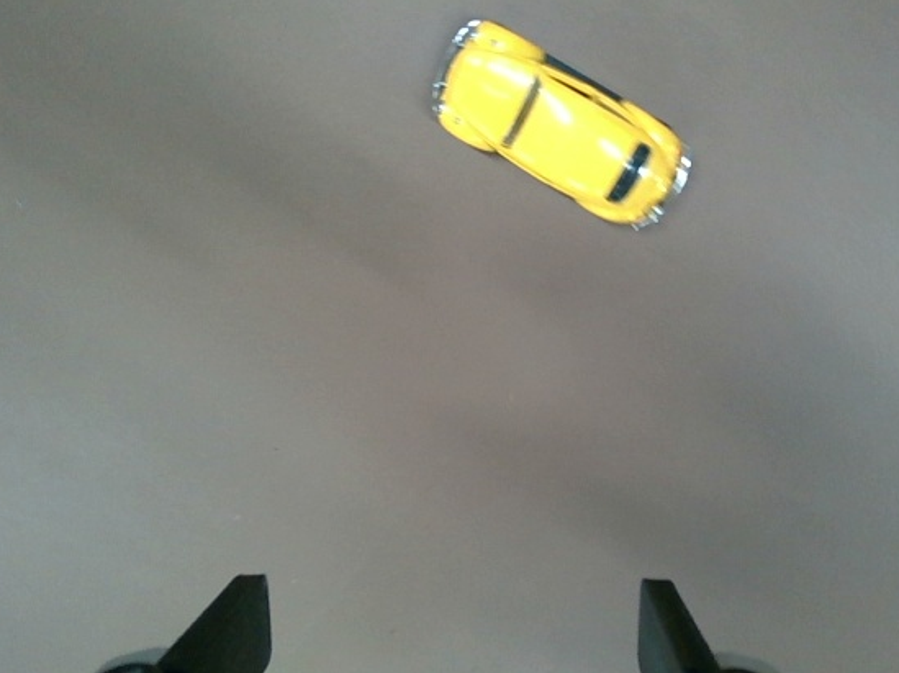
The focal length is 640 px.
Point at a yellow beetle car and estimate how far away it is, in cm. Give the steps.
Position in the image: (515, 102)
Endpoints: (534, 173), (588, 78)
Size in pixels = √((588 - 534)² + (173 - 78)²) = 109 px
Real size ≈ 4.5 cm
Depth = focal length × real size / size in pixels = 640 × 4.5 / 109 = 26.4 cm
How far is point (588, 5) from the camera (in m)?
0.260
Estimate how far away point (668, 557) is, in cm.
36.2
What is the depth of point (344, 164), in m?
0.298
